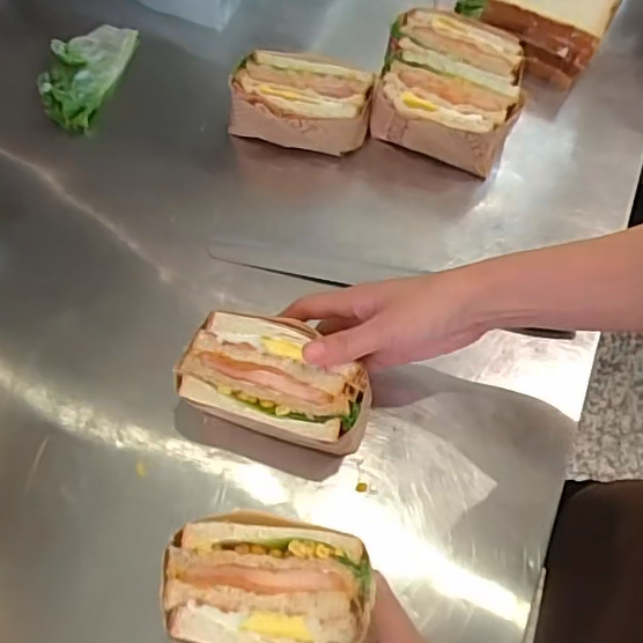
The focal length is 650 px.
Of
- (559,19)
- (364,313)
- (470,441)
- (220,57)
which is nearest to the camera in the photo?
(364,313)

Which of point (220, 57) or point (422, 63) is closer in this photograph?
point (422, 63)

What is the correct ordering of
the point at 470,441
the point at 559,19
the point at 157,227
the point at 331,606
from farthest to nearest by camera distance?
the point at 559,19, the point at 157,227, the point at 470,441, the point at 331,606

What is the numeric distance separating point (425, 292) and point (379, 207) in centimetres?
19.7

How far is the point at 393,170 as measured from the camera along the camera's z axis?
62.8 cm

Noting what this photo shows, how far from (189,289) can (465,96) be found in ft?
0.99

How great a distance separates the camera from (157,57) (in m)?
0.79

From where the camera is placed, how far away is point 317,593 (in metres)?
0.38

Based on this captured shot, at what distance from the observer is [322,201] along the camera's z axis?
60.5 cm

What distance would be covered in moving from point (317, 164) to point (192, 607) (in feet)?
1.36

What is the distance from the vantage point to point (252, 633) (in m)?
0.37

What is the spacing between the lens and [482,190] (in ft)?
2.01

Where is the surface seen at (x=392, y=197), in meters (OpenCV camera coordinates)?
(0.067, -0.118, 0.611)

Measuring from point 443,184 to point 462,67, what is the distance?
10.7 cm

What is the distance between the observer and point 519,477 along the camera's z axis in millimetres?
485

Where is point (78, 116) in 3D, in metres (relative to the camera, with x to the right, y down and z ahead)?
(-0.238, -0.201, 0.633)

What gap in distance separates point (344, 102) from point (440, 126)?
0.09m

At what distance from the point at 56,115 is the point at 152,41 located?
19.7 centimetres

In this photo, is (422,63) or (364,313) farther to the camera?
(422,63)

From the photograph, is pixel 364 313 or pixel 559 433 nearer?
pixel 364 313

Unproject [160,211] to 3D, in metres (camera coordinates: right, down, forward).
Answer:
(-0.147, -0.101, 0.589)

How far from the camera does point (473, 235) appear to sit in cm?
58.8

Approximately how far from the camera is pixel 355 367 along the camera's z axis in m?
0.43
